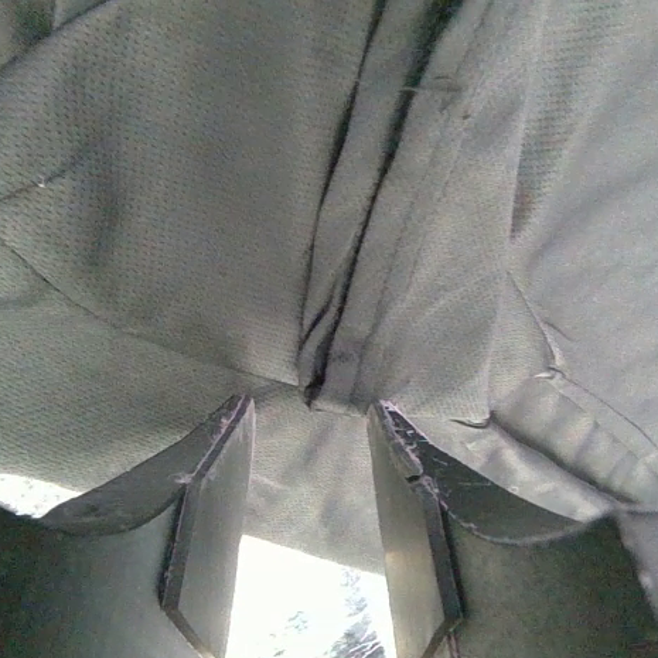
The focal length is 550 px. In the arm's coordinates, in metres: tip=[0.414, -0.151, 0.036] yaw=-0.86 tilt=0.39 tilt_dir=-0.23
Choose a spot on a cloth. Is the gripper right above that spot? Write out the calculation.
Cloth: at (480, 215)
Where the gripper would land: (287, 364)
Gap right in the picture ≈ 0.053 m
Gap up in the picture ≈ 0.044 m
Picture right, in the arm's axes = (cos(yaw), sin(yaw)) = (cos(-0.86), sin(-0.86)) = (0.652, -0.758)
Picture up, in the arm's axes = (-sin(yaw), cos(yaw)) = (0.758, 0.652)
Move = gap right · picture right + gap up · picture up = 0.053 · (0.652, -0.758) + 0.044 · (0.758, 0.652) = (0.068, -0.011) m
Goal = tip + move = (0.414, -0.151) + (0.068, -0.011) = (0.482, -0.162) m
Distance to move = √(0.068² + (-0.011)²) = 0.069 m
Lined up (within 0.02 m)? 0.069 ≥ 0.02, so no
